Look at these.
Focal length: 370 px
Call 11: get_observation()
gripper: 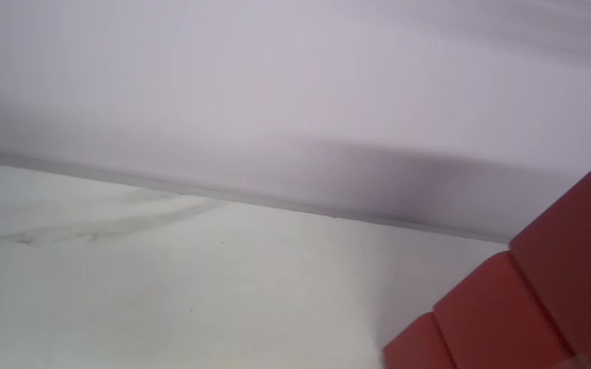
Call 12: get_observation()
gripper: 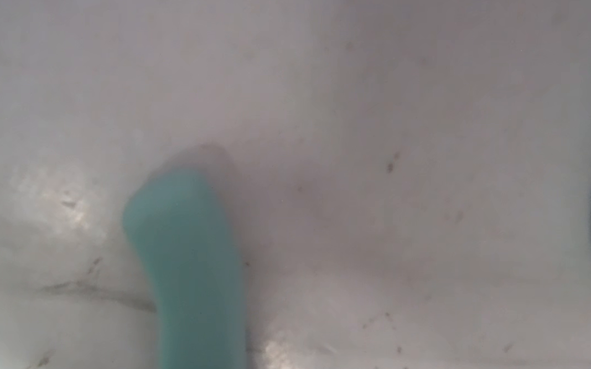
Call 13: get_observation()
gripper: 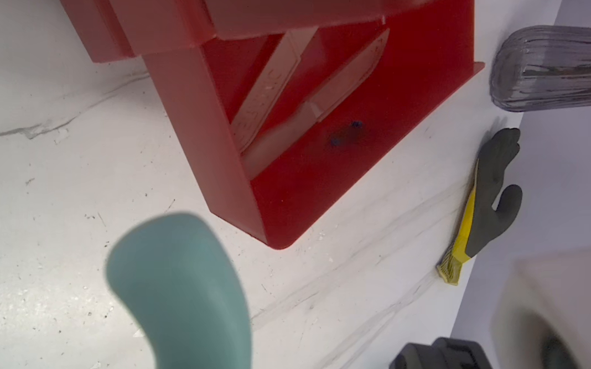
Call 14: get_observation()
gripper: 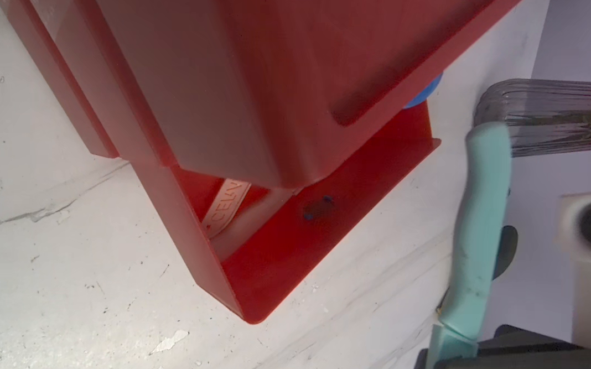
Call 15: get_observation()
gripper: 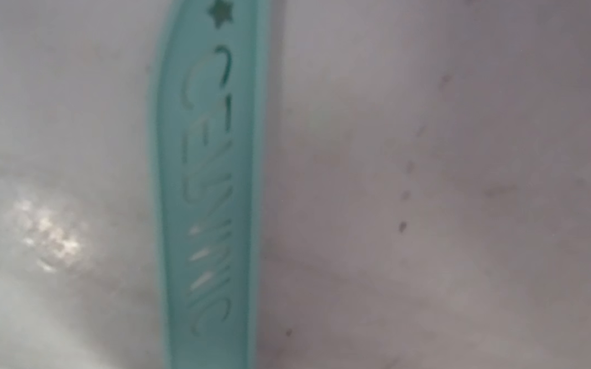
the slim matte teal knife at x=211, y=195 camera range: 6.7 cm.
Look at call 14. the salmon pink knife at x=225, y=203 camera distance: 24.7 cm.
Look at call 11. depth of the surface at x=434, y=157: 45.8 cm.
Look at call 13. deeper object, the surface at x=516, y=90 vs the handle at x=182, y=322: The surface at x=516, y=90.
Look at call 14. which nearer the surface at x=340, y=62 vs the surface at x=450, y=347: The surface at x=340, y=62.
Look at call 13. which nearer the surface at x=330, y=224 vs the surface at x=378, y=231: The surface at x=330, y=224.
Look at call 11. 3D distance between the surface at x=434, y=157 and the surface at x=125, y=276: 35.0 cm.
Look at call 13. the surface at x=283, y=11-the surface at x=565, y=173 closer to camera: The surface at x=283, y=11.
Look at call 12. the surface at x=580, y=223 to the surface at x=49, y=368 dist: 11.4 cm.
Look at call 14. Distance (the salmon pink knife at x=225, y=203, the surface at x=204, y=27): 17.1 cm.
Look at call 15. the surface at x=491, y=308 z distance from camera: 8.7 cm.
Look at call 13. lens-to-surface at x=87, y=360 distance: 25.6 cm.
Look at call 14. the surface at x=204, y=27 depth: 8.5 cm.
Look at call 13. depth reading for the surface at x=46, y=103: 21.4 cm.
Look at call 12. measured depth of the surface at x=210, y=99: 6.3 cm.
